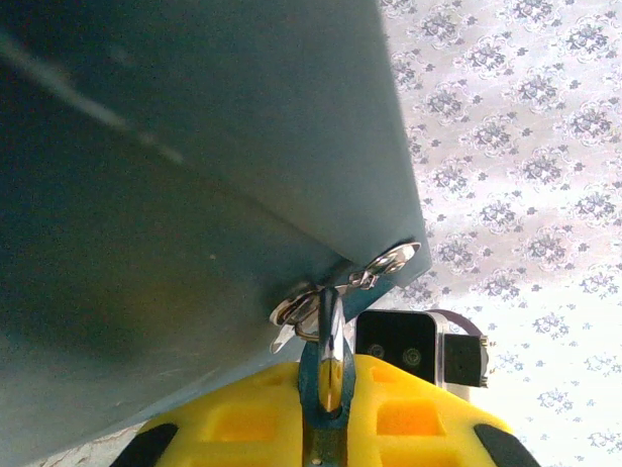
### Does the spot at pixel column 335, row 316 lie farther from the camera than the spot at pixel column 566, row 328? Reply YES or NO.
NO

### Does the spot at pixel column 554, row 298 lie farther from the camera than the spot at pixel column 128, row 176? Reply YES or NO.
YES

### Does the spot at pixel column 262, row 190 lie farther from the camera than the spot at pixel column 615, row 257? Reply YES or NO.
NO

